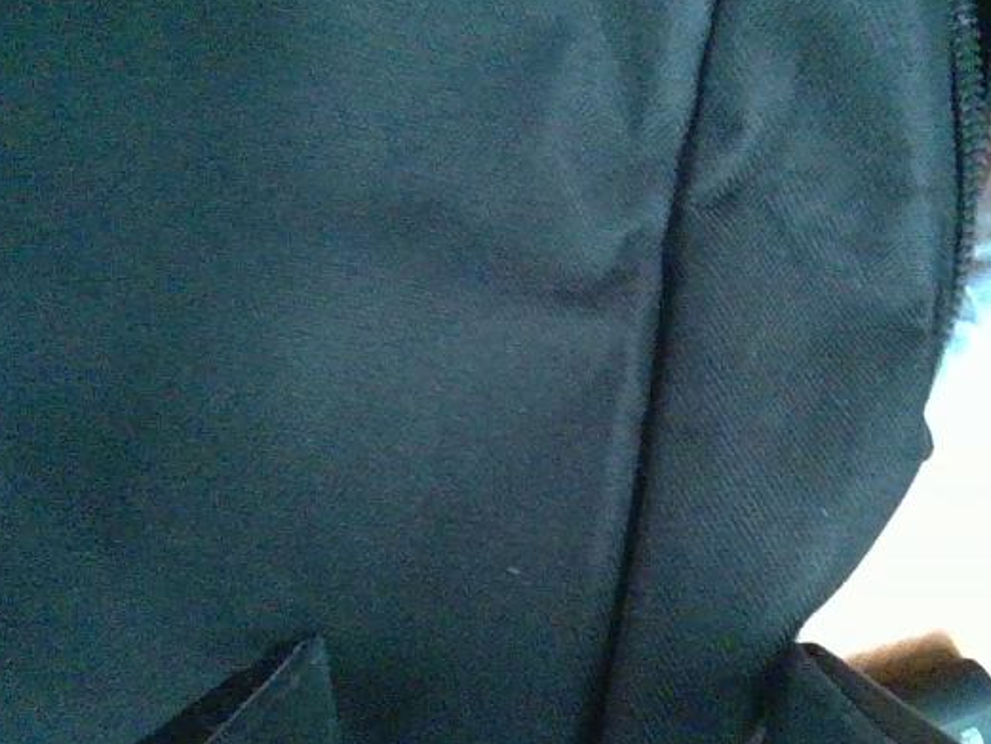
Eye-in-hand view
gripper-frame vertical shift to the bag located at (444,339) = 38mm up
the bag approach-axis distance ahead of gripper = 24mm
L/R of the bag w.r.t. gripper = left
